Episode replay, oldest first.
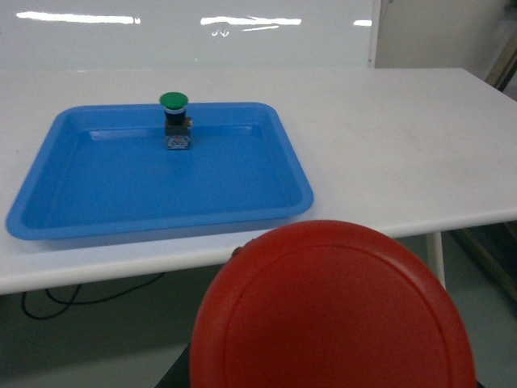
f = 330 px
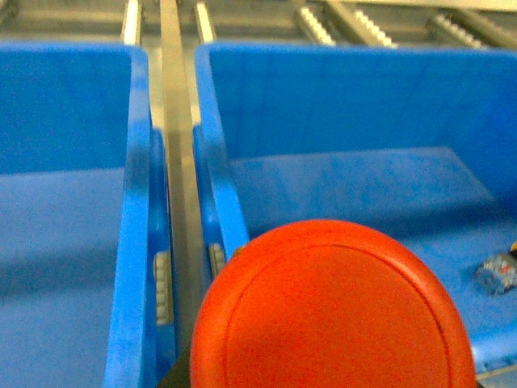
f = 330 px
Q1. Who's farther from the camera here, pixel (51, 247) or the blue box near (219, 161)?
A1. pixel (51, 247)

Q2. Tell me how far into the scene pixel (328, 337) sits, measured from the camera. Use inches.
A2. ~3 inches

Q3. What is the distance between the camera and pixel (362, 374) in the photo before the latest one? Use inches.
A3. ~3 inches

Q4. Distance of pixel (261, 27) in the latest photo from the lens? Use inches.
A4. ~36 inches

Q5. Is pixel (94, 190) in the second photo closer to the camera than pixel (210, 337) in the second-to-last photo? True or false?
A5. false

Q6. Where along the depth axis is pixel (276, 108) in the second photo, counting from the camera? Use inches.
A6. ~15 inches

